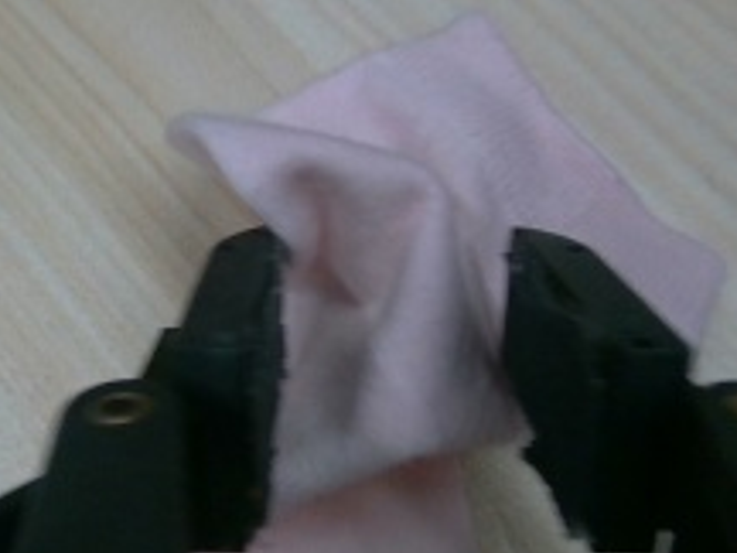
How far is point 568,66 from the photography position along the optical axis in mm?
140

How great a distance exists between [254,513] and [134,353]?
5.8 cm

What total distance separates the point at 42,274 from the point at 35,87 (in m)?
0.04

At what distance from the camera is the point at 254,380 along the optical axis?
7.3 cm

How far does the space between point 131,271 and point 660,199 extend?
9.5 cm

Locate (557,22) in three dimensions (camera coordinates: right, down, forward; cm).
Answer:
(3.6, -4.9, 14.3)

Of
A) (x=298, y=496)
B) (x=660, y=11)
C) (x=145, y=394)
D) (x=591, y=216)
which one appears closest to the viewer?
(x=145, y=394)

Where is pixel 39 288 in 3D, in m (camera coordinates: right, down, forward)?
(-0.057, 0.002, 0.127)

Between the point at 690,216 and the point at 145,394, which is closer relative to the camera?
the point at 145,394

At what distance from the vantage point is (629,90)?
0.14 meters

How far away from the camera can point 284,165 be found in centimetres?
10.2

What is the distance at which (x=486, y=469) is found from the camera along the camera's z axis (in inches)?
4.19

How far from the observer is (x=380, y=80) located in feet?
0.41

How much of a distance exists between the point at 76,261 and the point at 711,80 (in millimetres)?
121

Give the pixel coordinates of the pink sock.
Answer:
(424,295)

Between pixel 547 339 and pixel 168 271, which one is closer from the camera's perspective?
pixel 547 339

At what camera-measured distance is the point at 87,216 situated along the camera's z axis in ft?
0.43

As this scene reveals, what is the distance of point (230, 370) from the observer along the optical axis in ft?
0.24
